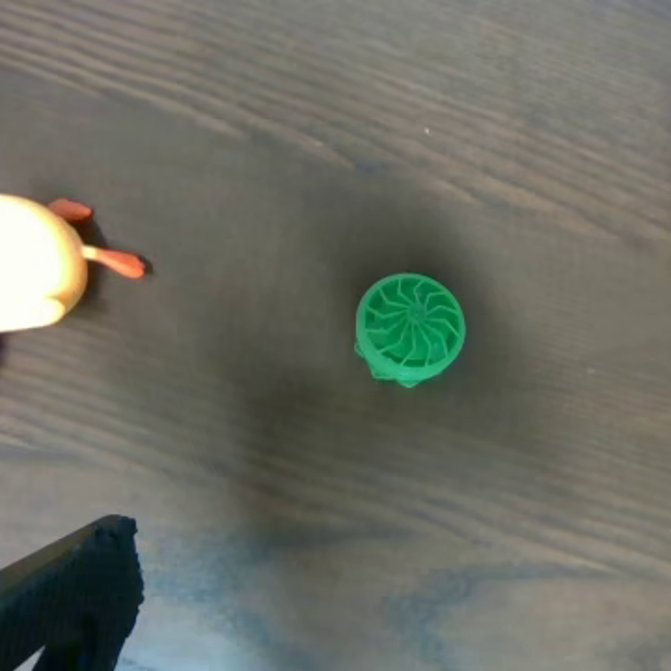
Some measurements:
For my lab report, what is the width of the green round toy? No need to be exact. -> 5cm
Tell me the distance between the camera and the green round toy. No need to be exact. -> 28cm
